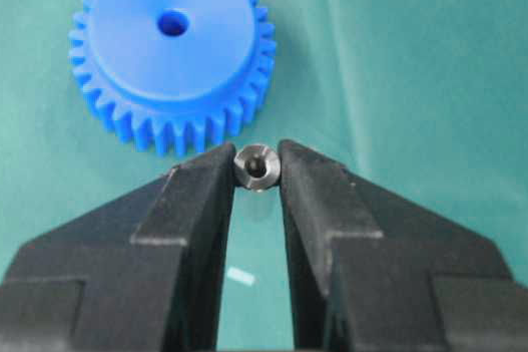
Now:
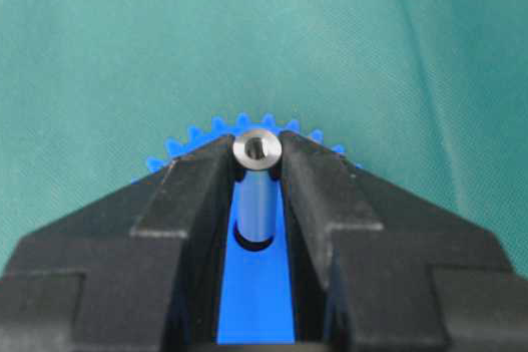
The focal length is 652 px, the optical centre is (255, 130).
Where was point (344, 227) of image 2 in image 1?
on the gripper
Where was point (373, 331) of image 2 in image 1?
on the gripper
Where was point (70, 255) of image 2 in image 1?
on the gripper
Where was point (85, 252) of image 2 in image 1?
on the gripper
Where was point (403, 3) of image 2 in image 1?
out of view
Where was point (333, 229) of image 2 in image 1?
on the gripper
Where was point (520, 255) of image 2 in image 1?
[359, 36]
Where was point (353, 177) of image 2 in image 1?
on the gripper
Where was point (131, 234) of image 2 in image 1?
on the gripper
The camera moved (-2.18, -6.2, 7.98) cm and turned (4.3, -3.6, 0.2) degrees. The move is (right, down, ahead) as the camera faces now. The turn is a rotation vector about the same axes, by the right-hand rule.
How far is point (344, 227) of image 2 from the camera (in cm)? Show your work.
Same point in image 1: it moves with the camera, so can't triangulate
Depth ≈ 9.1 cm
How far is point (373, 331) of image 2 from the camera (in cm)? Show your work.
Same point in image 1: it moves with the camera, so can't triangulate
Depth ≈ 7.2 cm
